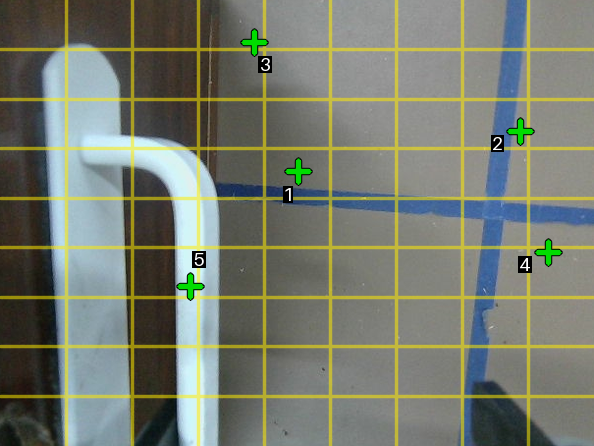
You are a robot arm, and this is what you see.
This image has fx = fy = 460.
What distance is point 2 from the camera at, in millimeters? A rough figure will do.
235
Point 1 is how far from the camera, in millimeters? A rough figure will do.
265
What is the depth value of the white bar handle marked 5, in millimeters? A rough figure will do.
117
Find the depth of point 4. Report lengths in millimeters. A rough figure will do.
240
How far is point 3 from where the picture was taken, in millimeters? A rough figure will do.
261
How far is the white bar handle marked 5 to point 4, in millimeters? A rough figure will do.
201
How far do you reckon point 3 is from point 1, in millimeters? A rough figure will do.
77
